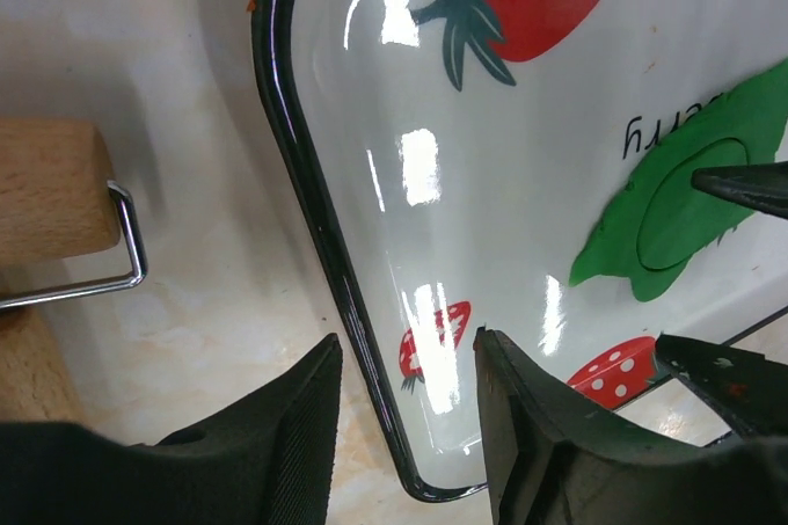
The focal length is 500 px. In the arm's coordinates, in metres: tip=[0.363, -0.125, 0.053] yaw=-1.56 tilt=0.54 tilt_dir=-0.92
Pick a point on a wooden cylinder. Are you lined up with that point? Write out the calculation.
Wooden cylinder: at (13, 199)
Going straight down, the gripper lands at: (372, 283)
Error right in the image ≈ -0.081 m
Error up in the image ≈ 0.058 m
Image right, in the arm's axes = (cos(yaw), sin(yaw)) = (cos(-1.56), sin(-1.56)) = (0.011, -1.000)
Image up, in the arm's axes = (-sin(yaw), cos(yaw)) = (1.000, 0.011)
Move = error right × image right + error up × image up = -0.081 × (0.011, -1.000) + 0.058 × (1.000, 0.011) = (0.057, 0.082) m
Target = tip + move = (0.363, -0.125) + (0.057, 0.082) = (0.420, -0.043) m
Distance to move = √(0.057² + 0.082²) = 0.100 m
Lined up (within 0.02 m)? 0.100 ≥ 0.02, so no
